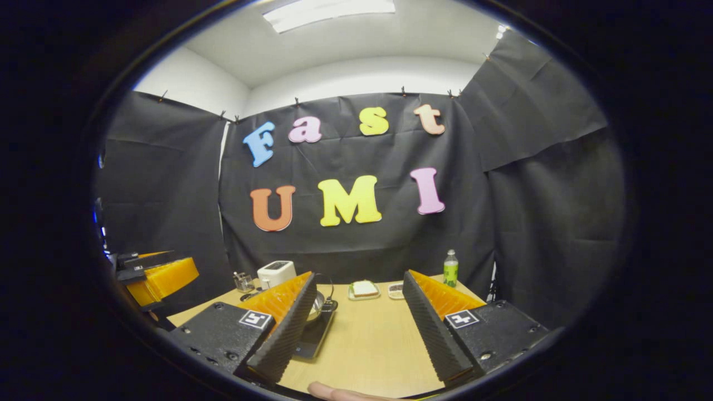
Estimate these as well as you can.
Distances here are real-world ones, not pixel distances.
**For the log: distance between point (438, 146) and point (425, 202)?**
About 17.1 inches

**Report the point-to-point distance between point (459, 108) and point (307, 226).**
About 58.5 inches

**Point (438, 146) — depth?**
About 40.7 inches

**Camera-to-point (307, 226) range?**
About 41.2 inches

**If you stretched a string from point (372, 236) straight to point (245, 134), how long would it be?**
About 49.6 inches

